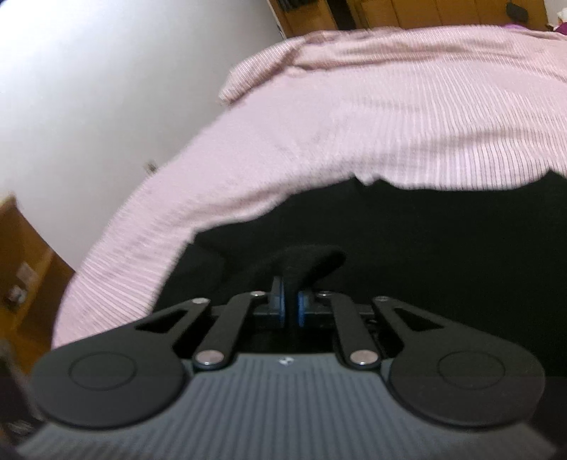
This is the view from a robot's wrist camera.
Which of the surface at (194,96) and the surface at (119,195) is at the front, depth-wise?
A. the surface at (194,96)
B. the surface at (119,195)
B
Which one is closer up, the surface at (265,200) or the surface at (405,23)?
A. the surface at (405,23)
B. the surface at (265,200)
B
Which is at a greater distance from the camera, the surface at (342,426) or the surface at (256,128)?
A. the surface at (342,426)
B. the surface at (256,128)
B
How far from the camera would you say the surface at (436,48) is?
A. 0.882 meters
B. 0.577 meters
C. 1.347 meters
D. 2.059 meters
B
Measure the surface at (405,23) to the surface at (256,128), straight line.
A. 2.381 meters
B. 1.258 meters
A
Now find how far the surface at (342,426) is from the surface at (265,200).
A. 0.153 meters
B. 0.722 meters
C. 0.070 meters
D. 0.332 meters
D
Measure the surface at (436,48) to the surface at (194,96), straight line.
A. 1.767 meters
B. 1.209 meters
A
